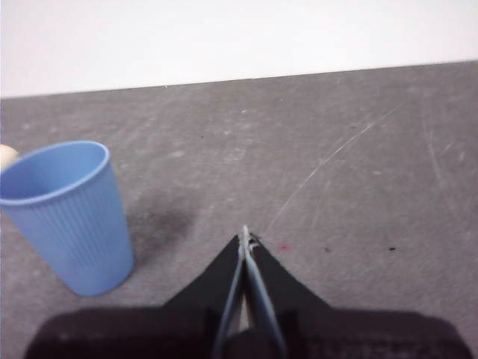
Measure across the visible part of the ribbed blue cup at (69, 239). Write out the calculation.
Actual size ~ 12.3 cm
Endpoints: (46, 147), (83, 294)
Apparent size = sqrt((83 - 46)**2 + (294 - 147)**2) = 152 px
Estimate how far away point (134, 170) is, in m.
0.448
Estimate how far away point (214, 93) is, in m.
0.675
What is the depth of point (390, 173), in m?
0.372
